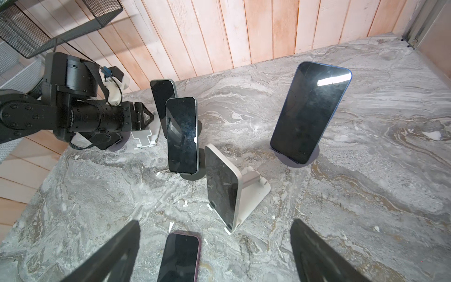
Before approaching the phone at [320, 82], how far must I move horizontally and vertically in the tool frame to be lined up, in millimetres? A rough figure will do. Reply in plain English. Go 157 mm right and 52 mm up.
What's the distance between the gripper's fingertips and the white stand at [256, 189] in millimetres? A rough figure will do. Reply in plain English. My estimate: 231 mm.
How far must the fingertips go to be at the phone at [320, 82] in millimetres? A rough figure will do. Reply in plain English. Roughly 241 mm.
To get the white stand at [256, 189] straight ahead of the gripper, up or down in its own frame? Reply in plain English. Move the gripper down.
